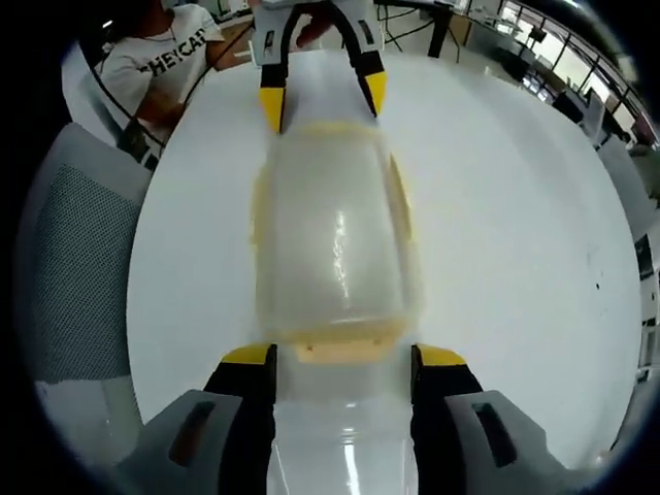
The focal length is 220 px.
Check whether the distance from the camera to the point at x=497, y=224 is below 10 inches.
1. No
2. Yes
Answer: 2. Yes
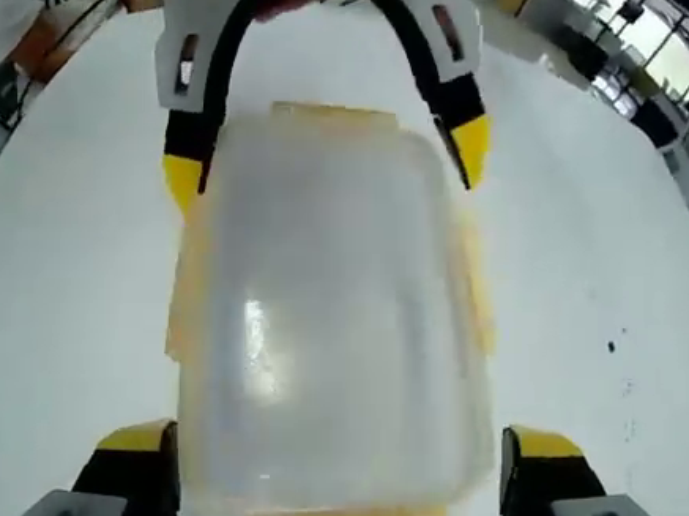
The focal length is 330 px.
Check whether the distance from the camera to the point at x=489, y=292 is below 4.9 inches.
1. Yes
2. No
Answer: 2. No
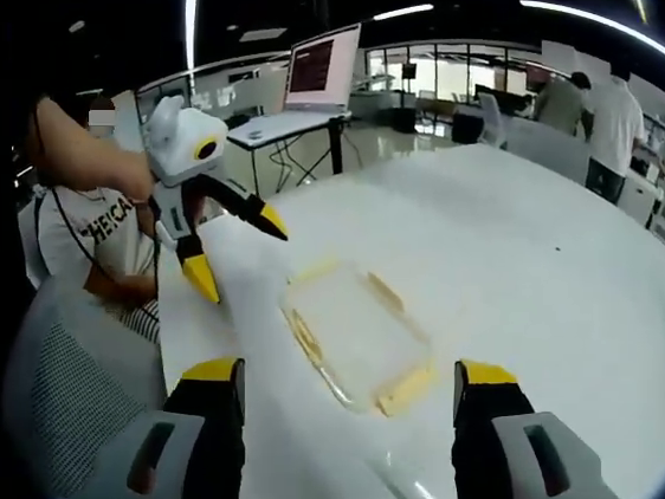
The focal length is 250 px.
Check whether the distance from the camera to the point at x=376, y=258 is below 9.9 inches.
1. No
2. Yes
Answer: 1. No
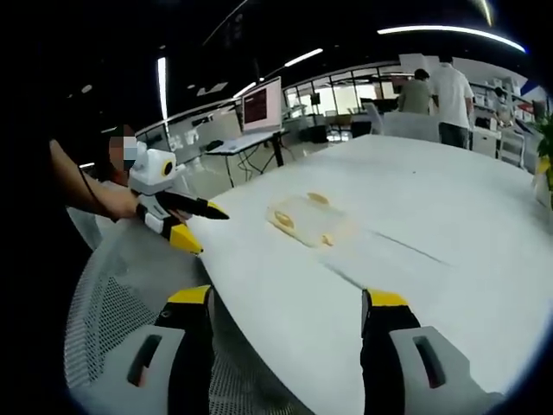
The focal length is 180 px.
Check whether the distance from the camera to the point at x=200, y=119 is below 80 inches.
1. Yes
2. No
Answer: 2. No
